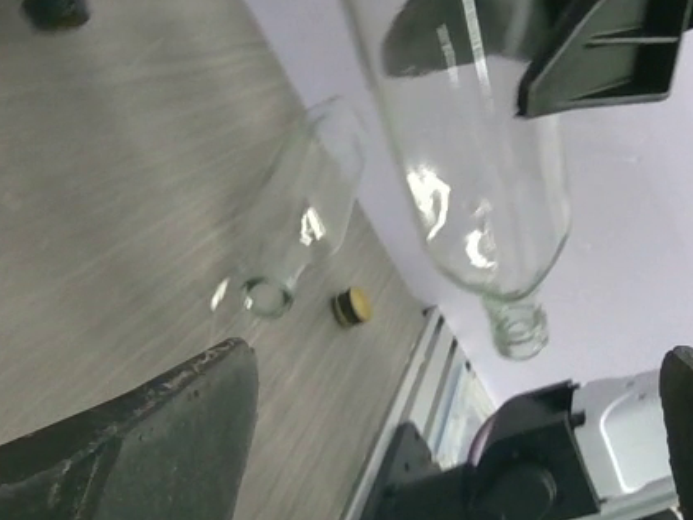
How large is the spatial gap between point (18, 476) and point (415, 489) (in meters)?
0.404

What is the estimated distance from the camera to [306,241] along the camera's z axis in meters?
0.453

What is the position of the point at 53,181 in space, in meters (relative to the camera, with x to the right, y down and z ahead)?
(-0.134, -0.036, 0.361)

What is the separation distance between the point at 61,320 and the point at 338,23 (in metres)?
0.433

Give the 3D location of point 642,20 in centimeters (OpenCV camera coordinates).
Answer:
(11.2, -9.1, 25.5)

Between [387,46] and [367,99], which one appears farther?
[367,99]

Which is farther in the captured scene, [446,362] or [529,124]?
[446,362]

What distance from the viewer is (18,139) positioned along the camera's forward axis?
1.163 ft

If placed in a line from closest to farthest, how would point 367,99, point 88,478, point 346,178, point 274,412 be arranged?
point 88,478 → point 274,412 → point 346,178 → point 367,99

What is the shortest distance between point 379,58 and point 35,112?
8.29 inches

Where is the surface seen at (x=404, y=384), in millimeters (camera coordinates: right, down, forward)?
(50, 105, 600)

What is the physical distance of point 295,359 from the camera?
1.557 ft

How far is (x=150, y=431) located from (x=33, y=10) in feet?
1.026

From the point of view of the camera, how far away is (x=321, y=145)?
54.3 cm

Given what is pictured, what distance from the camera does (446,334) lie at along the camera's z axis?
74.4 centimetres

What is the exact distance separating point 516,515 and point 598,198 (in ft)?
1.224

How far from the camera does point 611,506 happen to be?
1.289 ft

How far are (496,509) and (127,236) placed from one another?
25.4 cm

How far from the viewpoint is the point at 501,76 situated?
23.1 centimetres

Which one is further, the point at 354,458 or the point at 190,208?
the point at 354,458

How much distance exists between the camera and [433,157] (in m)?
0.252

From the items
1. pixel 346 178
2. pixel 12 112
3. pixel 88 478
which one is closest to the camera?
pixel 88 478

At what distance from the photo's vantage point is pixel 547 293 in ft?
2.342
